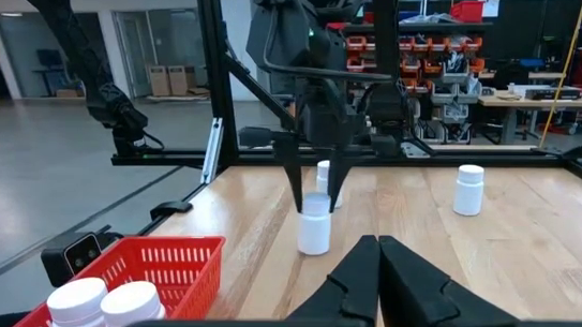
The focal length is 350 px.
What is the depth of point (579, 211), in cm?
52.8
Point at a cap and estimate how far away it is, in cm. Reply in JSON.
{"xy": [74, 300], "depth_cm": 24.9}
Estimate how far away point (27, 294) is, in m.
1.636
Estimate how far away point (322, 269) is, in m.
0.402
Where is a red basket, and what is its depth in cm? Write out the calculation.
Location: (466, 10)
Endpoints: (450, 11), (481, 11)
Span in the image = 481 - 450 = 31 px
Physical span ≈ 19.5 cm
Depth = focal length * physical span / span in the image = 350 * 19.5 / 31 = 220.2 cm
